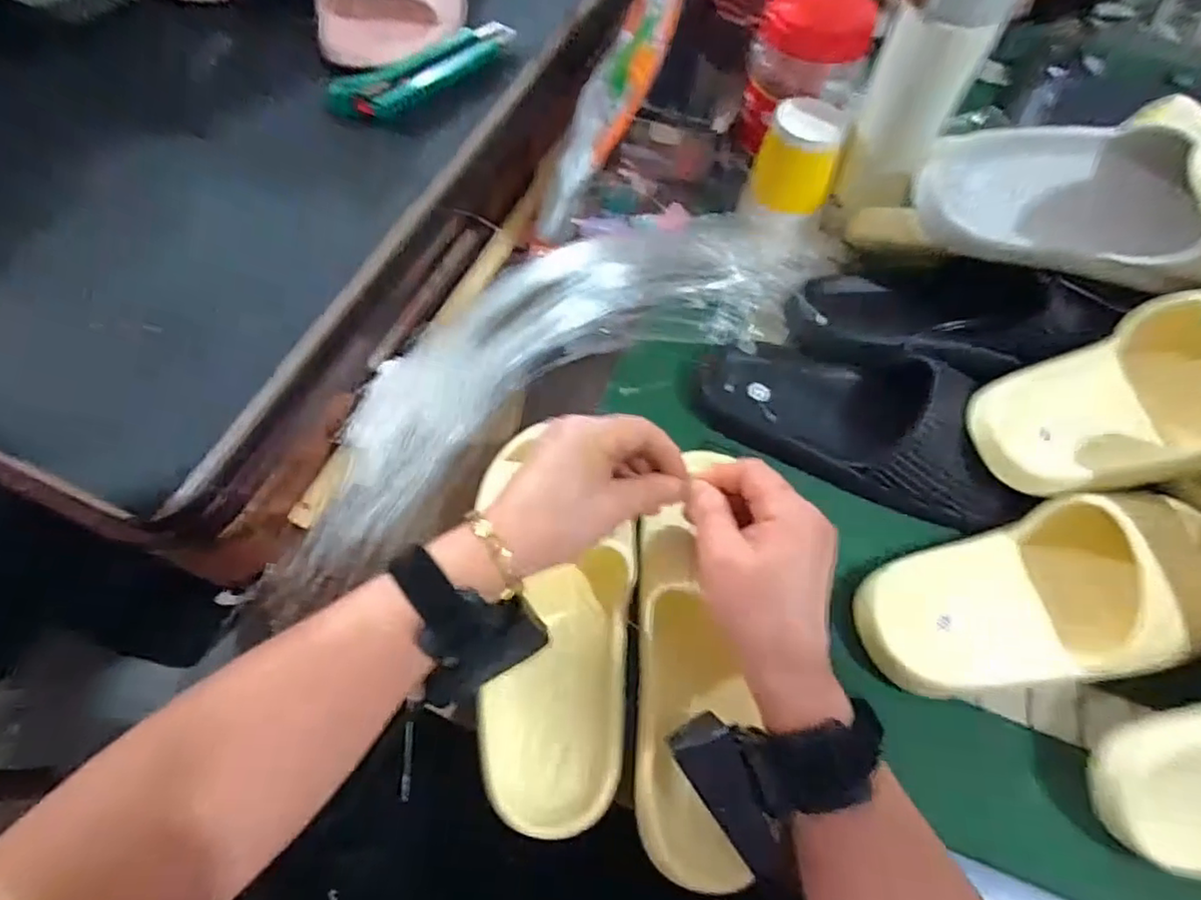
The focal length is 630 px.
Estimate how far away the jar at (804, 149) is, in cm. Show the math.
Edge pixels: (817, 99), (778, 213)
Actual size across the line of sight ~ 10.1 cm
Size in pixels = sqrt((817 - 778)**2 + (213 - 99)**2) = 120 px
Depth = focal length * actual size / size in pixels = 630 * 10.1 / 120 = 53.0 cm
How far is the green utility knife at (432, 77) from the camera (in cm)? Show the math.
Edge pixels: (329, 110), (515, 38)
Actual size across the line of sight ~ 14.9 cm
Size in pixels = sqrt((515 - 329)**2 + (110 - 38)**2) = 199 px
Depth = focal length * actual size / size in pixels = 630 * 14.9 / 199 = 47.2 cm
